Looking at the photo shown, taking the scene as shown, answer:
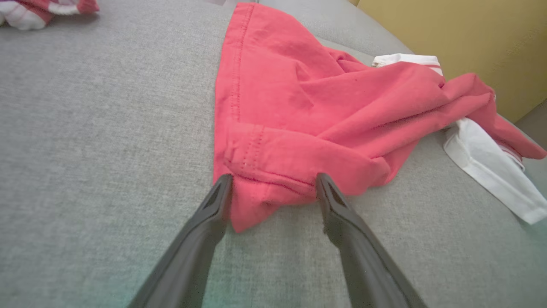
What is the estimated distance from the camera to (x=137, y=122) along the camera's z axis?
0.392 ft

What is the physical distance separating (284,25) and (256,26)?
0.097 ft

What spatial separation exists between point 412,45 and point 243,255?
1090 mm

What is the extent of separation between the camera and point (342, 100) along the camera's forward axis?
0.588 feet

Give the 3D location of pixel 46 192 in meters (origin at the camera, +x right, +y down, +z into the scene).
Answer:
(-0.100, 0.013, 0.087)

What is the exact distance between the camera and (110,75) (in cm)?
13.4

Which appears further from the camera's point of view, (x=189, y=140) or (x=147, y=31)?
(x=147, y=31)

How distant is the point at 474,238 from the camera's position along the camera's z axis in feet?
0.497

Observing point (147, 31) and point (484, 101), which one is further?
point (484, 101)

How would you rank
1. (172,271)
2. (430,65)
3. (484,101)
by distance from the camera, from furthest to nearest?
(430,65) → (484,101) → (172,271)

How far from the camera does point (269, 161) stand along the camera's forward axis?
106 mm

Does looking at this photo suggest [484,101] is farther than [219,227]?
Yes

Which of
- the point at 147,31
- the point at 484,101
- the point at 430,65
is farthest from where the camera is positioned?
the point at 430,65

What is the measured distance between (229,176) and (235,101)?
65mm

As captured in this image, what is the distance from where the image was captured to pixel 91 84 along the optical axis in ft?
0.410

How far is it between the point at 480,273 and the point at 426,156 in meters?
0.098

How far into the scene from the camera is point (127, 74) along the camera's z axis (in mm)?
139

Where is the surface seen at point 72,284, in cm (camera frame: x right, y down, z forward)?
(-7.7, 4.6, 7.5)

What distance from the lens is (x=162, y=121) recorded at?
4.91 inches

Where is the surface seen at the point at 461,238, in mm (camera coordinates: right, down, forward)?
(137, 55, 147)

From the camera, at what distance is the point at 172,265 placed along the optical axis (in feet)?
0.199

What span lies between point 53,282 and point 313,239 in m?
0.112
